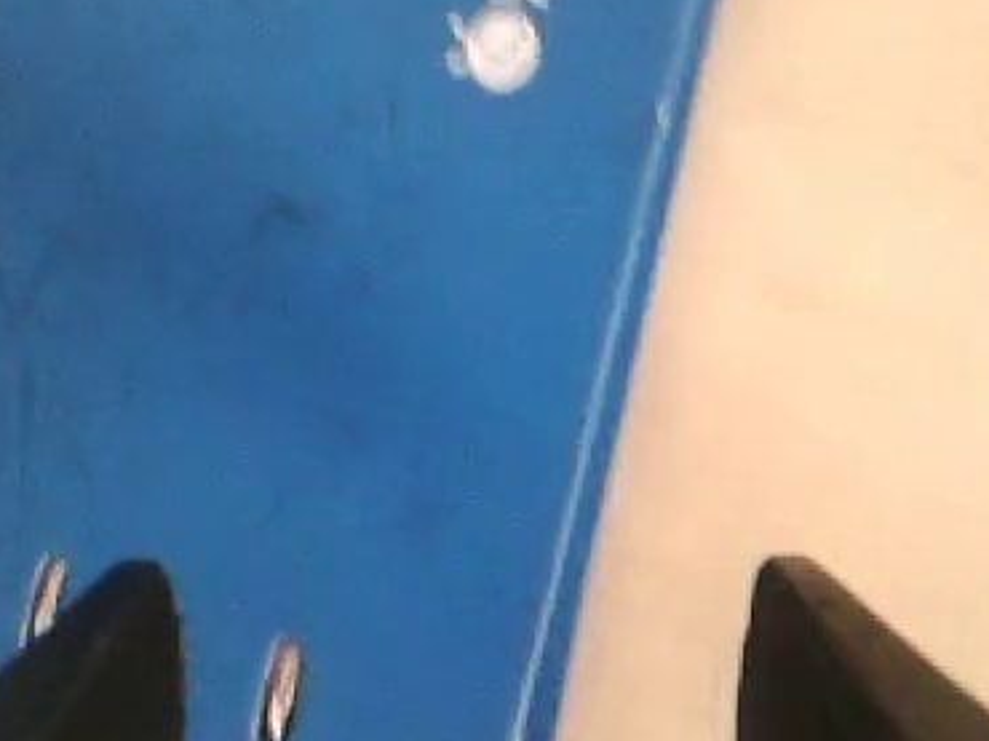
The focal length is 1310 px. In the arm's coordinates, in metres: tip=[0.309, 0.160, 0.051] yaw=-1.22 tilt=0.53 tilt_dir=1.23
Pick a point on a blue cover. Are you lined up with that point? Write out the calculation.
Blue cover: pixel (145, 119)
Going straight down, the gripper lands at: (603, 553)
Gap right in the image ≈ -0.065 m
Gap up in the image ≈ 0.053 m
Image right, in the arm's axes = (cos(yaw), sin(yaw)) = (cos(-1.22), sin(-1.22)) = (0.344, -0.939)
Image up, in the arm's axes = (-sin(yaw), cos(yaw)) = (0.939, 0.344)
Move = gap right × image right + gap up × image up = -0.065 × (0.344, -0.939) + 0.053 × (0.939, 0.344) = (0.027, 0.079) m
Goal = tip + move = (0.309, 0.160) + (0.027, 0.079) = (0.336, 0.239) m
Length of the move = √(0.027² + 0.079²) = 0.083 m
Lined up (within 0.02 m)? 0.083 ≥ 0.02, so no
